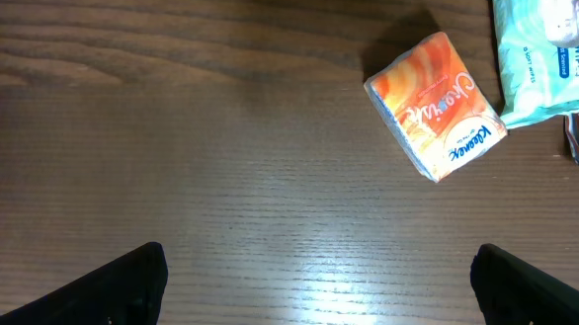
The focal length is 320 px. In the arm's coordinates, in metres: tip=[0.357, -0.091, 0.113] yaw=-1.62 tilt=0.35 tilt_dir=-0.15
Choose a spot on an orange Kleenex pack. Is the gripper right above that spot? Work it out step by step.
Orange Kleenex pack: at (447, 126)
Where the gripper would land: (310, 179)
Offset right in the picture: about 0.076 m
Offset up in the picture: about 0.038 m
Picture right, in the arm's axes = (cos(yaw), sin(yaw)) = (cos(-1.62), sin(-1.62)) = (-0.049, -0.999)
Picture up, in the arm's axes = (-sin(yaw), cos(yaw)) = (0.999, -0.049)
Move = offset right * picture right + offset up * picture up = 0.076 * (-0.049, -0.999) + 0.038 * (0.999, -0.049) = (0.034, -0.078) m
Target = tip + move = (0.357, -0.091) + (0.034, -0.078) = (0.391, -0.169) m
Distance to move = sqrt(0.034^2 + (-0.078)^2) = 0.085 m
Lined up (within 0.02 m)? 0.085 >= 0.02, so no
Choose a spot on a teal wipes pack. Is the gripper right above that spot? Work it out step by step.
Teal wipes pack: at (558, 79)
Where the gripper would land: (310, 179)
Offset right in the picture: about 0.139 m
Offset up in the picture: about 0.066 m
Picture right, in the arm's axes = (cos(yaw), sin(yaw)) = (cos(-1.62), sin(-1.62)) = (-0.049, -0.999)
Picture up, in the arm's axes = (-sin(yaw), cos(yaw)) = (0.999, -0.049)
Move = offset right * picture right + offset up * picture up = 0.139 * (-0.049, -0.999) + 0.066 * (0.999, -0.049) = (0.059, -0.142) m
Target = tip + move = (0.357, -0.091) + (0.059, -0.142) = (0.416, -0.233) m
Distance to move = sqrt(0.059^2 + (-0.142)^2) = 0.154 m
Lined up (within 0.02 m)? 0.154 >= 0.02, so no
